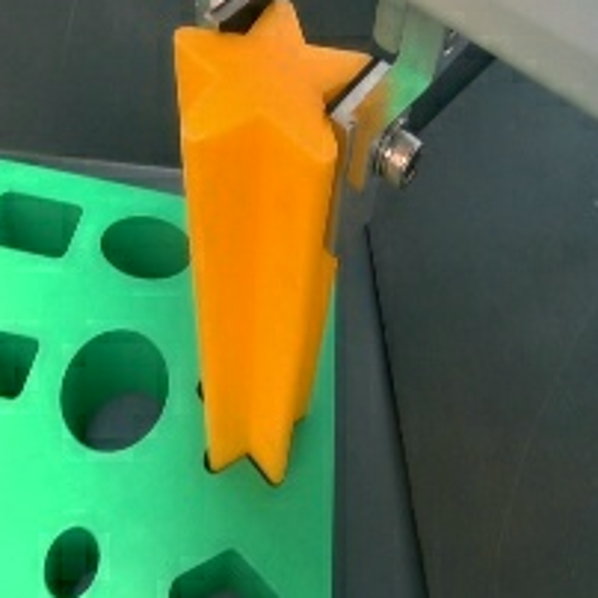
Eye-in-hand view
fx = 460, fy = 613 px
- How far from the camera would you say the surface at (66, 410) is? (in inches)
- 8.9 in
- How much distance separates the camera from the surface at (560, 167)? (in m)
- 0.285 m
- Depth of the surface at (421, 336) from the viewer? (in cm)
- 30.6 cm
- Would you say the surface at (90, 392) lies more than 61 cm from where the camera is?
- no
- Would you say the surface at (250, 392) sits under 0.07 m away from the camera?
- no
